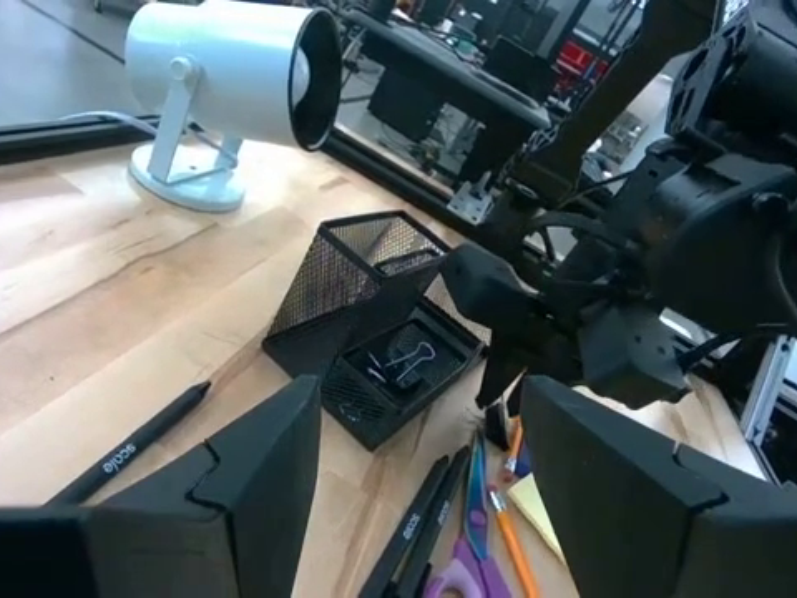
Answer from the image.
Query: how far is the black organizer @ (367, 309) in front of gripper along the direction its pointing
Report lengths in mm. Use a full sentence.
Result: For the fingertips to be even with the black organizer @ (367, 309), the arm must advance 230 millimetres.
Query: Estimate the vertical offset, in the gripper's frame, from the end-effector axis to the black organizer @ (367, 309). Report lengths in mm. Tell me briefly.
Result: It's 67 millimetres down in the gripper's frame.
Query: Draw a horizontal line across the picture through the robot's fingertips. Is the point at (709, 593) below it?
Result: Yes.
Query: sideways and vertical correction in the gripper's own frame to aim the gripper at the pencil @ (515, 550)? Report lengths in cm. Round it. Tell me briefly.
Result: Shift 7 centimetres right and 19 centimetres down.
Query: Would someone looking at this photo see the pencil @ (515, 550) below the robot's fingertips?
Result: Yes.
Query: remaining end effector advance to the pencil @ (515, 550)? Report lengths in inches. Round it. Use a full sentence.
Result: The approach-axis offset between the TCP and the pencil @ (515, 550) is 6 inches.
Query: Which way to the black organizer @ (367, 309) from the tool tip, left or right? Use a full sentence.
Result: In the photo, the black organizer @ (367, 309) is found to the left of the gripper.
